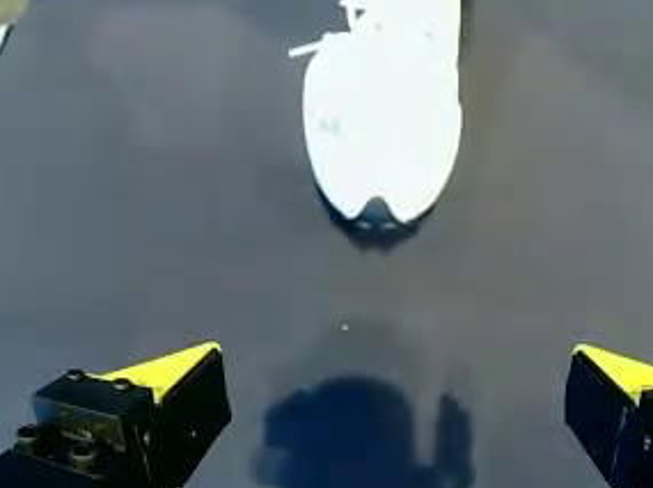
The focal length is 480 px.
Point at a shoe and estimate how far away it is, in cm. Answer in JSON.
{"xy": [379, 97], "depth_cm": 26.6}
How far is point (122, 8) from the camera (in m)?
0.38
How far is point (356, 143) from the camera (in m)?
0.27
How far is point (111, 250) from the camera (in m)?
0.30
